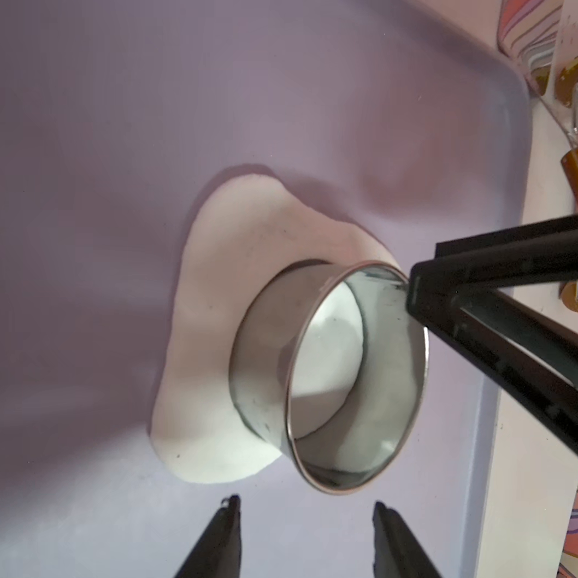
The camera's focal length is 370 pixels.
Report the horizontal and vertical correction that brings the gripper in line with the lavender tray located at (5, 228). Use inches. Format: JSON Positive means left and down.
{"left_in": 2.7, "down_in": -2.7}
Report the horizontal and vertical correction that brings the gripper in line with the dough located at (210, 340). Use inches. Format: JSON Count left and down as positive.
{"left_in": 1.2, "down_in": -1.1}
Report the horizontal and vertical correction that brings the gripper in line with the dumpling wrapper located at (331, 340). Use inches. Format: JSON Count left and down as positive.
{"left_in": -0.5, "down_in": -0.5}
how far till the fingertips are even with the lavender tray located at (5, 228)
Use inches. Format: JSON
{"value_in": 0.9}
